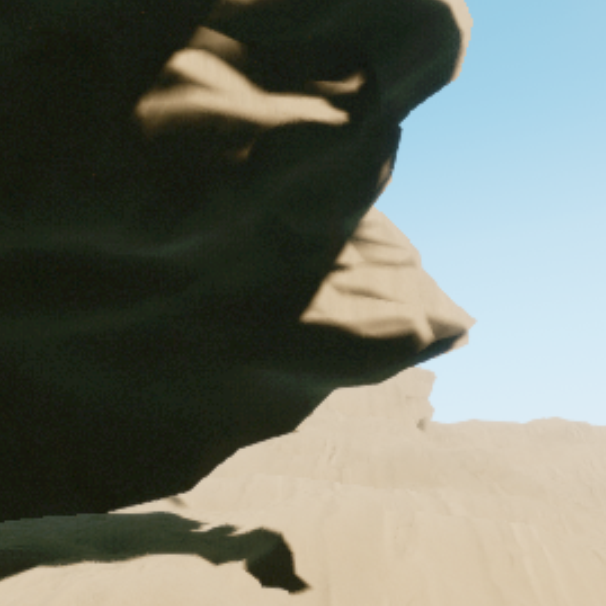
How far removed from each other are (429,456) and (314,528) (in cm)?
2195

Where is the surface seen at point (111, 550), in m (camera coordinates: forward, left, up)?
(14.26, 3.67, -4.62)

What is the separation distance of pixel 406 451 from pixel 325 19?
27.9m

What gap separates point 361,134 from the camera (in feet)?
32.0

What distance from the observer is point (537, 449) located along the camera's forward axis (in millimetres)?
75851

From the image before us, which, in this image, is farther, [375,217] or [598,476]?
[598,476]

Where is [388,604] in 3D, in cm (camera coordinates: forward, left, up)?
(1251, -138, -485)

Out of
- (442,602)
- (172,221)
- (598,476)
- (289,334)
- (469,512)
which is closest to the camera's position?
(172,221)

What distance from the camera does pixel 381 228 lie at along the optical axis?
11.3 m

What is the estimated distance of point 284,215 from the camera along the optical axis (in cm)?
993

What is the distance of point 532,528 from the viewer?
17.7m

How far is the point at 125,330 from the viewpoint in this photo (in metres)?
10.5

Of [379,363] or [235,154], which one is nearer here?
[235,154]

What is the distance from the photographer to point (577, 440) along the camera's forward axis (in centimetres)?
7859

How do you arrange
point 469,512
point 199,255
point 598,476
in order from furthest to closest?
point 598,476 > point 469,512 > point 199,255

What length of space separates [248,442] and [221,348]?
2510 millimetres

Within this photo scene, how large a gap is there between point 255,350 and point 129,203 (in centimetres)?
316

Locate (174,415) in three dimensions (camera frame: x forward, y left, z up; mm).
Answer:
(11853, 2090, -1742)

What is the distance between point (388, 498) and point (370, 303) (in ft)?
19.4

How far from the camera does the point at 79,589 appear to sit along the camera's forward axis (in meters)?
7.24

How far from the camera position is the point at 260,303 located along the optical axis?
10.6 meters

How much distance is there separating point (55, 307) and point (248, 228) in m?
2.80

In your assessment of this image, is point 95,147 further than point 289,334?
No
